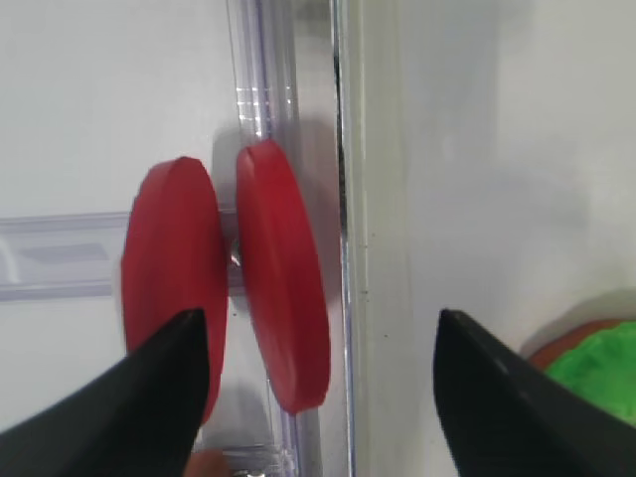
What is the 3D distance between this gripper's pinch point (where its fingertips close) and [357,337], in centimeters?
9.1

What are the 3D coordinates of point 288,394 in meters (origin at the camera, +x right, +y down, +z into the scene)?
(-0.008, 0.048, 0.132)

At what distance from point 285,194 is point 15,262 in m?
0.14

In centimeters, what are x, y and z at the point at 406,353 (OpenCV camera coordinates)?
(3.8, 5.9, 21.0)

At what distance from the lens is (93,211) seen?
0.629ft

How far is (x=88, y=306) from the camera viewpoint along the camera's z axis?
20.3cm

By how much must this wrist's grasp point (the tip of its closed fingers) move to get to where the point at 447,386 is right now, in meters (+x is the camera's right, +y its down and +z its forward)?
(0.028, 0.010, -0.012)

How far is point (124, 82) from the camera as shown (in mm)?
179

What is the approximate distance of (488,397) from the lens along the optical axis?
8.8 centimetres

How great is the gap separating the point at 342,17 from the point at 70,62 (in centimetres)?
9.9

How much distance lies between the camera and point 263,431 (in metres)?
0.22

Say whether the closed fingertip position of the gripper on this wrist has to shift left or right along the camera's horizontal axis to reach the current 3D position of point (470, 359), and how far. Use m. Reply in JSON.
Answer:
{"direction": "right", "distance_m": 0.028}

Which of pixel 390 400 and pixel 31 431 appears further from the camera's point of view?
pixel 390 400

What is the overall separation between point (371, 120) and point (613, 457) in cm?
14.0

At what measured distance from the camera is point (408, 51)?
6.93 inches

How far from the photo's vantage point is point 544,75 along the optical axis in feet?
0.58

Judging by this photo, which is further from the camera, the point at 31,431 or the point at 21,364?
the point at 21,364

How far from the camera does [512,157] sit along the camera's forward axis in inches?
7.34

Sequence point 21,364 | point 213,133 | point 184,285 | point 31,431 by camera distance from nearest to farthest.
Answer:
point 31,431, point 184,285, point 213,133, point 21,364

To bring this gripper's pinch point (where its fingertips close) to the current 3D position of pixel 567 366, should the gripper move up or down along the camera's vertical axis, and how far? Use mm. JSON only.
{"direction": "down", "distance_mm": 29}

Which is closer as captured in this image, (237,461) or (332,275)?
(332,275)

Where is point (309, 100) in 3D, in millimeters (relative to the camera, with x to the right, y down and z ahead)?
(-4, -43, 180)

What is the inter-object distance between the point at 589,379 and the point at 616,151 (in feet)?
0.29

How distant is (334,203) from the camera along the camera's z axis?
191 mm

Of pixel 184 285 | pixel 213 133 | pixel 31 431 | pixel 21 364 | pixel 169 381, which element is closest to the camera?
pixel 31 431

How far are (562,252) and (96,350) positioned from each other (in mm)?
197
